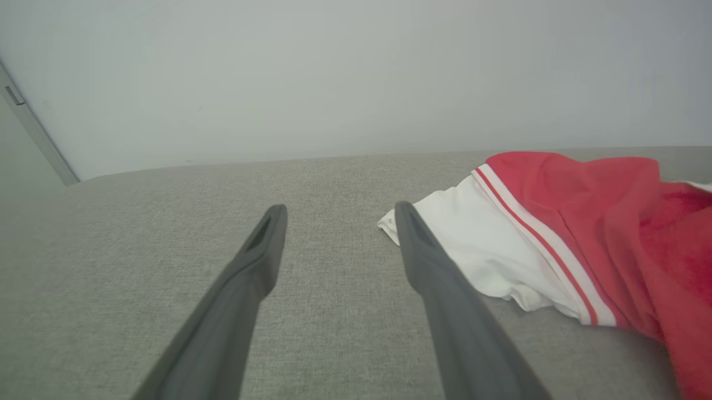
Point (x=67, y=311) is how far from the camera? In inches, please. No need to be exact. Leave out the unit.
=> 7
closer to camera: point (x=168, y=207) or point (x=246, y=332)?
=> point (x=246, y=332)
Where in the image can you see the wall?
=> (x=334, y=73)
